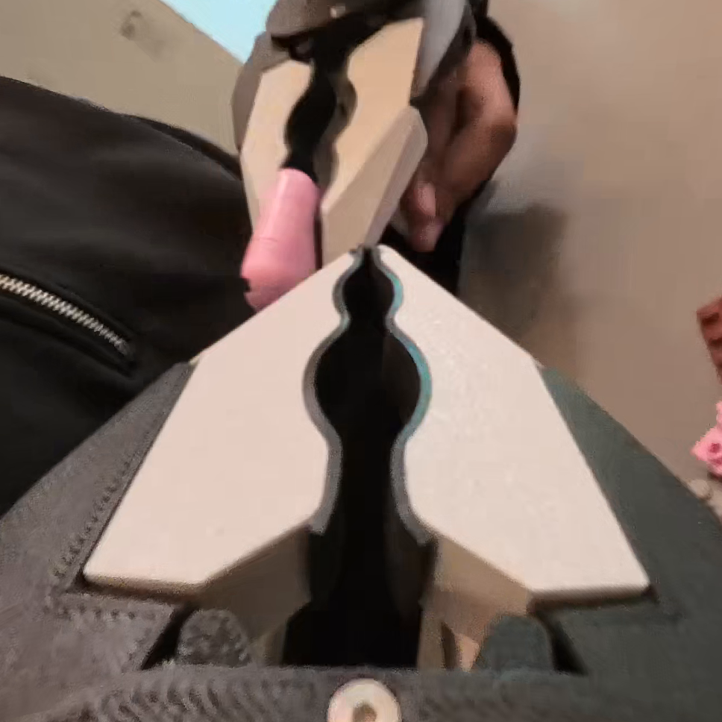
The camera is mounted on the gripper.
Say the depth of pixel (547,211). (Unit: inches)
about 10.4 inches
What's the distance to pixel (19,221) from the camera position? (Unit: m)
about 0.263 meters
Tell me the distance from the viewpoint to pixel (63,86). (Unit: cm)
about 379.2 centimeters
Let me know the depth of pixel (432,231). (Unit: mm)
about 213 millimeters
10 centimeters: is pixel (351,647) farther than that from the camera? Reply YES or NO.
YES
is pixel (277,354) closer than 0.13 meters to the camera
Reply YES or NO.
YES
